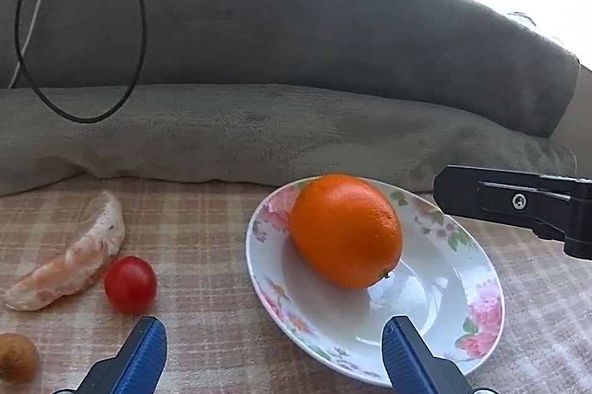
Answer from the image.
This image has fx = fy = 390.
Q1. Of two statements, 'the flowered white plate at pixel column 445, row 284 is left of the centre' and 'the flowered white plate at pixel column 445, row 284 is right of the centre', which is false, the second or the first?
A1. the first

Q2. Is it true that the part of the flowered white plate at pixel column 445, row 284 is anywhere but the right half of the image?
A2. no

